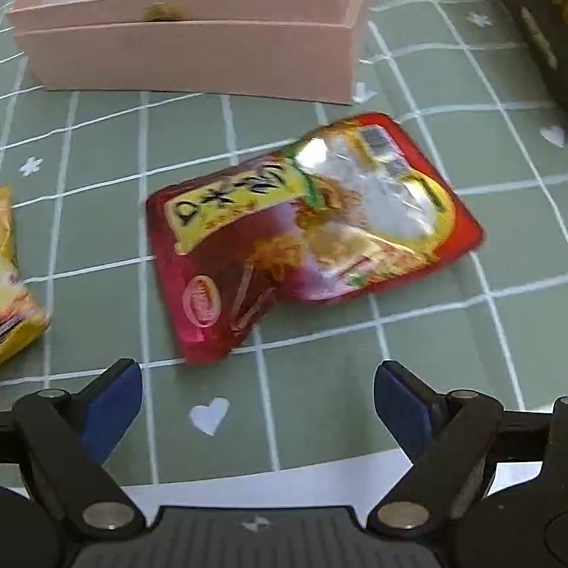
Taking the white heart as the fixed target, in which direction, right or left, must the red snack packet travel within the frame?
Left.
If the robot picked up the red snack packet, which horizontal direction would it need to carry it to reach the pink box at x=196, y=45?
Left.
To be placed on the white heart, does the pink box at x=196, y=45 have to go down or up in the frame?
Down.
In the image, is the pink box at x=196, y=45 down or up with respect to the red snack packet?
Up.
